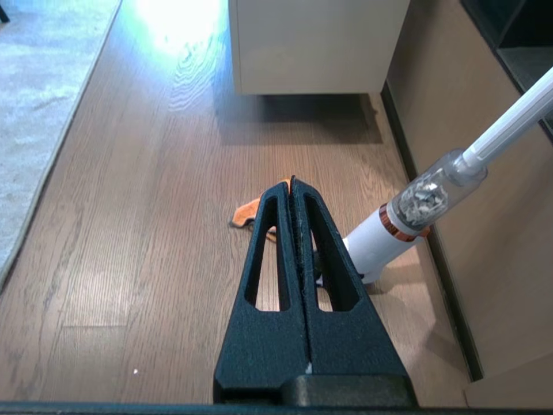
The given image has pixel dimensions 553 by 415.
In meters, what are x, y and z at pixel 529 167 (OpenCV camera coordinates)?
(0.359, -0.057, 0.538)

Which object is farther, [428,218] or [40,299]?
[40,299]

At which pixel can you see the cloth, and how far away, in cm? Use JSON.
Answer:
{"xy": [245, 212], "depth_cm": 84.9}

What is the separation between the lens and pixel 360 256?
65.1cm

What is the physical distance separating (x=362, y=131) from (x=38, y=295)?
89.0 cm

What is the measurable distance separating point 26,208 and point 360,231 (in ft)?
2.495

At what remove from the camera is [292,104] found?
110.8 cm

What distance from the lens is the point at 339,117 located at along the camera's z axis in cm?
108.0

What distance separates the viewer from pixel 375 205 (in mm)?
899

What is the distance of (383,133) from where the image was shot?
105.3 centimetres

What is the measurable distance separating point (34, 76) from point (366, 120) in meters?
1.042

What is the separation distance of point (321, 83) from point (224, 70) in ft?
1.321

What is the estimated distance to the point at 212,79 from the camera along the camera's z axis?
115.7 cm

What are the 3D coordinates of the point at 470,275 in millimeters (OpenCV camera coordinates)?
(350, 123, 680)

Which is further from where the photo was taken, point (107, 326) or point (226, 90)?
point (226, 90)

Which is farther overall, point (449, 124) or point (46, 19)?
point (46, 19)

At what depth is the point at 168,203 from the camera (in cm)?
87.3

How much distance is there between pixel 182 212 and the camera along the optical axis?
2.819ft
